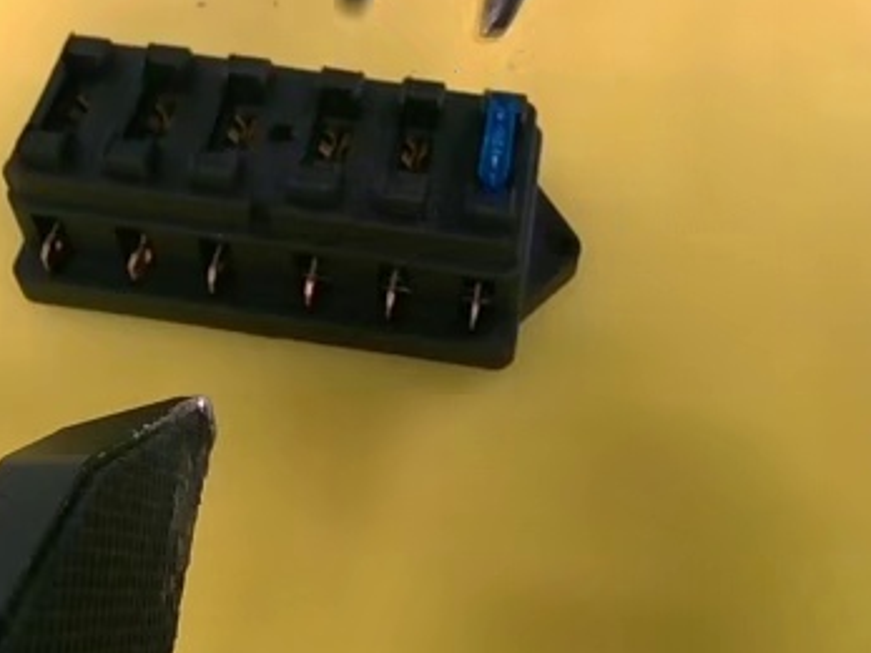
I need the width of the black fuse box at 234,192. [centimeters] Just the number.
4.9
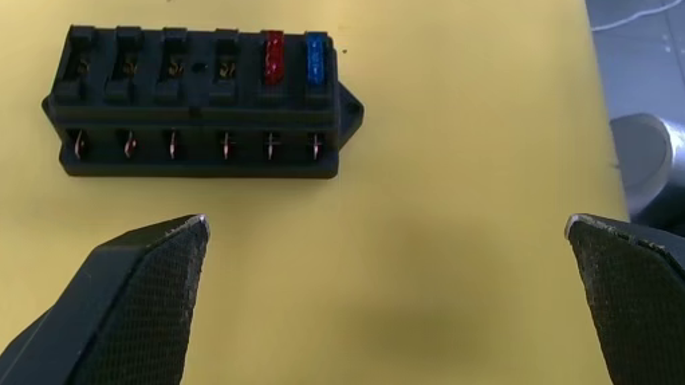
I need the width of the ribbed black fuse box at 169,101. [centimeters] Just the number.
4.8
